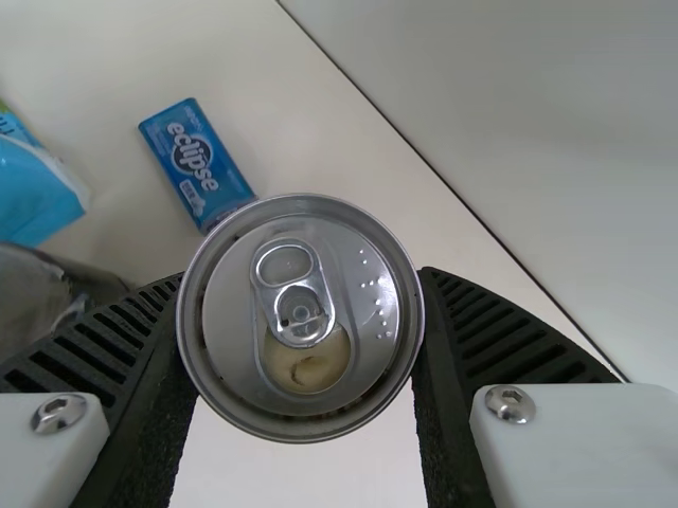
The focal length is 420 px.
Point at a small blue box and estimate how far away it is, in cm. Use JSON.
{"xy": [213, 189], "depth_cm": 24.6}
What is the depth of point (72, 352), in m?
0.082
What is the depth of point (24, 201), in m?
0.219
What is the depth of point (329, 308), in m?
0.091
